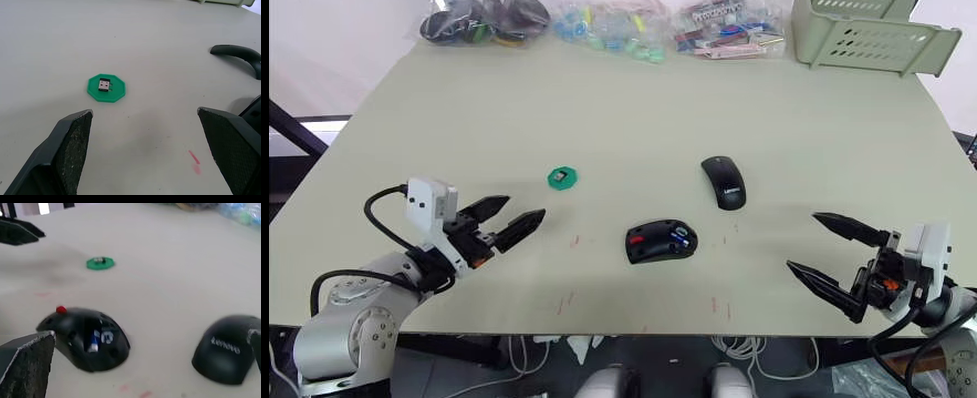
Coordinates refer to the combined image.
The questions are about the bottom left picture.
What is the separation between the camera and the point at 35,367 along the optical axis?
0.263ft

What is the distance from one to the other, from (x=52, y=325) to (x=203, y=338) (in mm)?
152

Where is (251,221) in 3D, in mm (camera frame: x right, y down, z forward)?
(278, -182, 665)

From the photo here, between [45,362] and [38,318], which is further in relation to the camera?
[38,318]

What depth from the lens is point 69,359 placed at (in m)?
0.258

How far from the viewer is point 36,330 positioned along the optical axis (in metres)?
0.301

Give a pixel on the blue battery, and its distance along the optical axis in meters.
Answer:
(94, 340), 0.262 meters

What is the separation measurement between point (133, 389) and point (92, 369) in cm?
4.2

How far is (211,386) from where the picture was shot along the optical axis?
0.231 meters

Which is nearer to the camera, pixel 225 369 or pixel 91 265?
pixel 225 369

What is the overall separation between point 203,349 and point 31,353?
7.84 inches

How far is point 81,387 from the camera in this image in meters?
0.230

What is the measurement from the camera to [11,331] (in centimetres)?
30.3

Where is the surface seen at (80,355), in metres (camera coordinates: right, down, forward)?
(-0.045, 0.050, 0.253)

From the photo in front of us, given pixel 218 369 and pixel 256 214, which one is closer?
pixel 218 369

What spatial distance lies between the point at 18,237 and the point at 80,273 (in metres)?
0.102

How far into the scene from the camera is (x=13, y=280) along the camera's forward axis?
0.409 meters

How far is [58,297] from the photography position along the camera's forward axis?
1.207 feet
